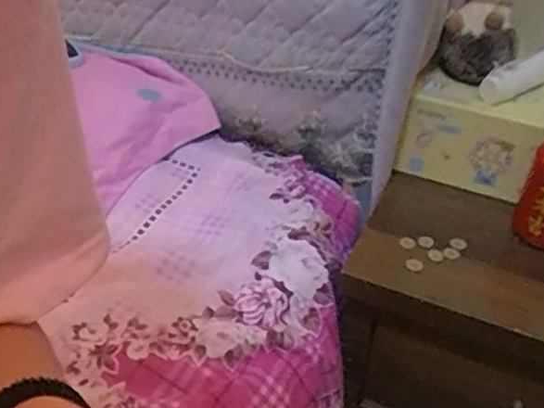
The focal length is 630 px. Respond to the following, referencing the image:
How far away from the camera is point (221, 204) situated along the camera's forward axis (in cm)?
69.5

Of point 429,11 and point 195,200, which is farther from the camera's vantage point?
point 195,200

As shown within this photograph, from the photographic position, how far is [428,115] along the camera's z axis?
0.67 metres

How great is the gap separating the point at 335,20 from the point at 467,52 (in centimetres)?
13.8

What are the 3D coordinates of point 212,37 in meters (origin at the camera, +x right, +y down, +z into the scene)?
(-0.071, -0.198, 0.751)

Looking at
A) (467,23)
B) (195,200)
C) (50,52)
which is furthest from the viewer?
(195,200)

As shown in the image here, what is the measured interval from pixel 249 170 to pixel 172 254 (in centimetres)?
16.2

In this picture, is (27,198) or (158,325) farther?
(158,325)

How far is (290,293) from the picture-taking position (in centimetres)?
61.9

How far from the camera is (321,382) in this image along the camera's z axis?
611 millimetres

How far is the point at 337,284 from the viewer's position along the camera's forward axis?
65.7 centimetres

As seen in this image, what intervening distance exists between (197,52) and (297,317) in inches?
13.89

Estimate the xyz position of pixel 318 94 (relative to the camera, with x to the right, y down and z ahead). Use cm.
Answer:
(5.3, -12.5, 72.1)

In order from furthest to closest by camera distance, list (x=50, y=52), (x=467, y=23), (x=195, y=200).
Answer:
(x=195, y=200) > (x=467, y=23) > (x=50, y=52)

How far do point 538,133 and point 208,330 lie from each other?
371 mm

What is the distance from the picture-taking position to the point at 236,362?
569 millimetres

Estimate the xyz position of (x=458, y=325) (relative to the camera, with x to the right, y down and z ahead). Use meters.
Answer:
(0.172, 0.113, 0.585)

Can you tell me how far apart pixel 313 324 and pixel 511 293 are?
0.19 m

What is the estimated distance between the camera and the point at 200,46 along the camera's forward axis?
0.76 m

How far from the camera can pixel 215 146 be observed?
0.79 metres

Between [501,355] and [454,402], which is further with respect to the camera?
[454,402]

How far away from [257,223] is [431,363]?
230mm

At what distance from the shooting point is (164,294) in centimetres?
59.8
